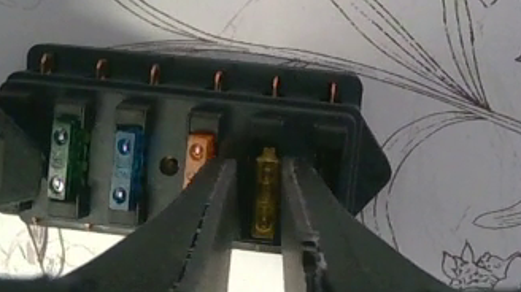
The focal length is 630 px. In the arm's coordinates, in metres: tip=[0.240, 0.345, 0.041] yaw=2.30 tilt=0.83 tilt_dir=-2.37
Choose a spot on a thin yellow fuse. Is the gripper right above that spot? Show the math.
Thin yellow fuse: pixel (267, 165)
Spot straight below the gripper: (245, 171)
Error right in the picture ≈ 0.005 m
Error up in the picture ≈ 0.001 m
Picture right, in the arm's axes = (cos(yaw), sin(yaw)) = (cos(2.30), sin(2.30)) = (-0.666, 0.746)
Picture up, in the arm's axes = (-sin(yaw), cos(yaw)) = (-0.746, -0.666)
Move = error right × picture right + error up × picture up = 0.005 × (-0.666, 0.746) + 0.001 × (-0.746, -0.666) = (-0.004, 0.003) m
New position = tip + move = (0.240, 0.345) + (-0.004, 0.003) = (0.236, 0.348) m
Length of the move = √((-0.004)² + 0.003²) = 0.005 m
Lined up (within 0.02 m)? 0.005 < 0.02, so yes
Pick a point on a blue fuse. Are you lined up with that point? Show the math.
Blue fuse: pixel (129, 138)
Spot straight below the gripper: (245, 171)
Error right in the picture ≈ -0.029 m
Error up in the picture ≈ 0.008 m
Picture right, in the arm's axes = (cos(yaw), sin(yaw)) = (cos(2.30), sin(2.30)) = (-0.666, 0.746)
Picture up, in the arm's axes = (-sin(yaw), cos(yaw)) = (-0.746, -0.666)
Move = error right × picture right + error up × picture up = -0.029 × (-0.666, 0.746) + 0.008 × (-0.746, -0.666) = (0.013, -0.027) m
New position = tip + move = (0.240, 0.345) + (0.013, -0.027) = (0.253, 0.318) m
Length of the move = √(0.013² + (-0.027)²) = 0.030 m
Lined up (within 0.02 m)? 0.030 ≥ 0.02, so no
